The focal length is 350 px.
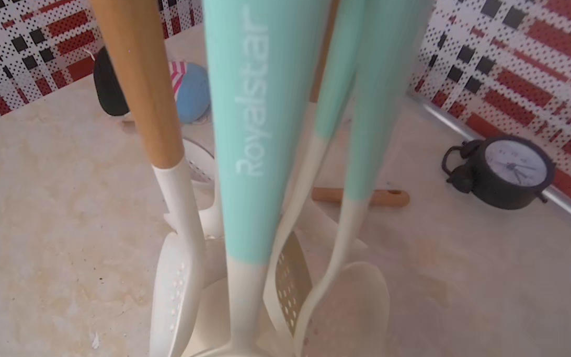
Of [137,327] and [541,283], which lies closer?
[137,327]

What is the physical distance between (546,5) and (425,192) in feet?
0.781

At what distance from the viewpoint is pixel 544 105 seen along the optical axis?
548 millimetres

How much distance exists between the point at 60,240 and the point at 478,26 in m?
0.635

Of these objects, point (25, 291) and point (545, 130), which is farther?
point (545, 130)

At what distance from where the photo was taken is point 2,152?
1.612 feet

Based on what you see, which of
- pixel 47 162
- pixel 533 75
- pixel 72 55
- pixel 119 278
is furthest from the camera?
pixel 72 55

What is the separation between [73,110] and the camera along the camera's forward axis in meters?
0.554

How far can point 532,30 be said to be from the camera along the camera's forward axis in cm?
51.5

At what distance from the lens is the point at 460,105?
25.16 inches

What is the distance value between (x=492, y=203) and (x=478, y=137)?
11.3 cm

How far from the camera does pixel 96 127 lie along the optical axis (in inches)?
21.10

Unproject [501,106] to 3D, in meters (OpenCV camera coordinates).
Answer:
(0.307, -0.094, 0.590)

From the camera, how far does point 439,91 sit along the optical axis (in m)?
0.653

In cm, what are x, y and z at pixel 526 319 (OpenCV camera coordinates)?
(25.7, 14.6, 42.9)

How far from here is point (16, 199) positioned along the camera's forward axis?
1.468 feet

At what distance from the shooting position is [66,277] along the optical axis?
15.50 inches

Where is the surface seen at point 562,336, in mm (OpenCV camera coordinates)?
(287, 159, 422)

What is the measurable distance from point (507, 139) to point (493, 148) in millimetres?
27

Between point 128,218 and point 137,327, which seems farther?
point 128,218

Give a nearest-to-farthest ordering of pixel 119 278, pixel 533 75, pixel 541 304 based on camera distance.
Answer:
pixel 119 278, pixel 541 304, pixel 533 75

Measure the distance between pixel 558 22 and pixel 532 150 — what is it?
0.462 ft

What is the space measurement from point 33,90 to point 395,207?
64.3 centimetres
